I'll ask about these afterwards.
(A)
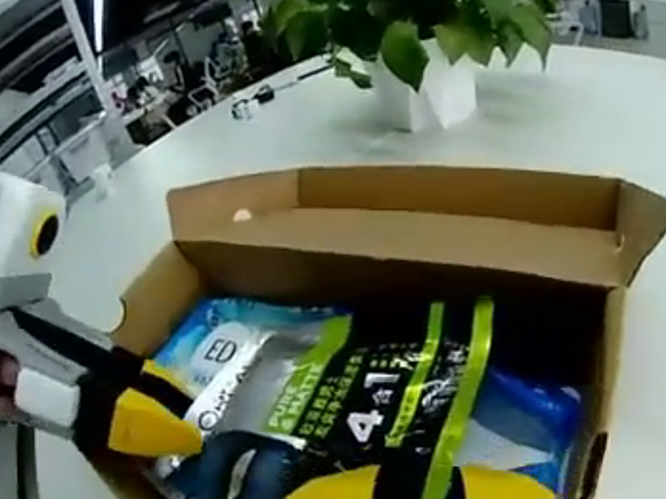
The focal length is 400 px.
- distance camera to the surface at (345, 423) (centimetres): 15.1
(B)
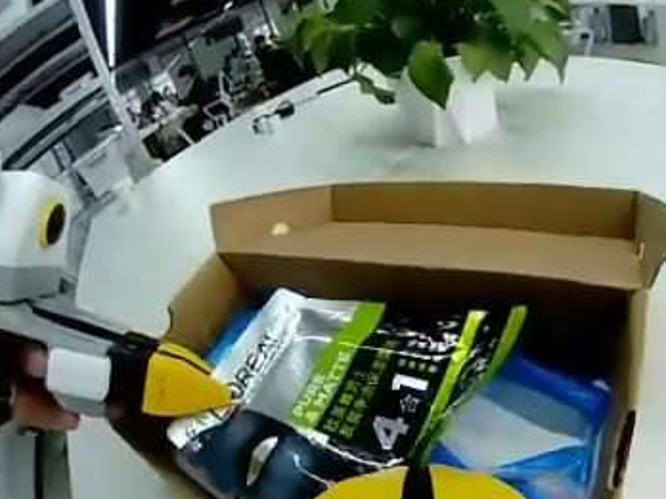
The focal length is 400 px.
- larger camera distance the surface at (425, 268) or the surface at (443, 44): surface at (443, 44)
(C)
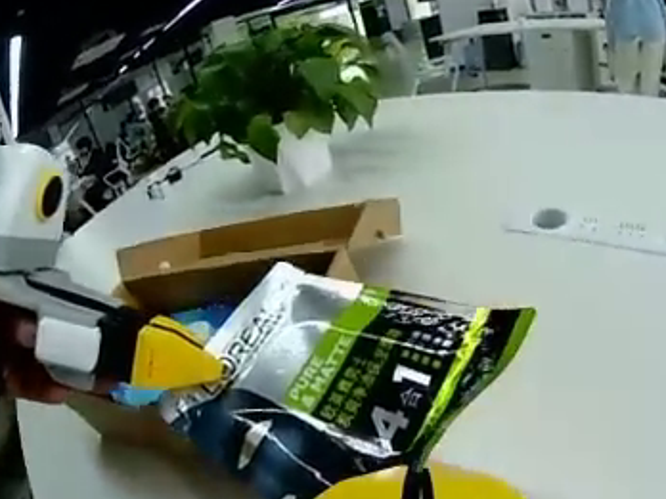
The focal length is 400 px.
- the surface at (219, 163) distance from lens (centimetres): 117.3
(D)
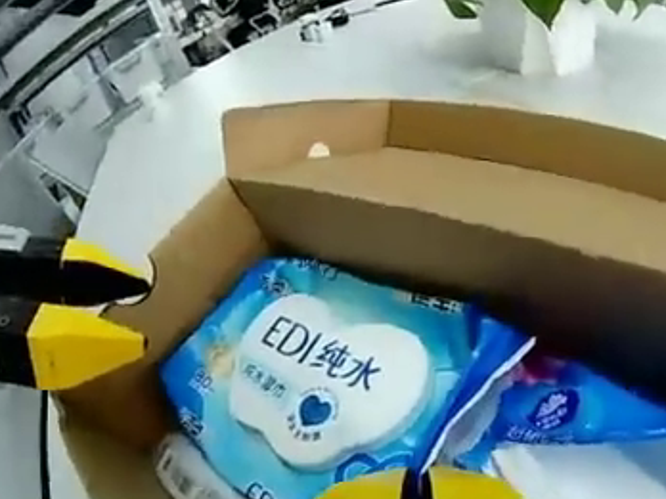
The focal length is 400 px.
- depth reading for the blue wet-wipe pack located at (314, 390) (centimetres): 16.0
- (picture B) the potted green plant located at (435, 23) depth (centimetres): 40.0
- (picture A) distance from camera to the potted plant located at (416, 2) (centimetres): 37.8
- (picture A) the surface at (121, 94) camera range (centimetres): 509.9
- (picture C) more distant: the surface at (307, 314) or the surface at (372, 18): surface at (372, 18)
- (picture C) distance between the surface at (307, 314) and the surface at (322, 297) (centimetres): 1.2
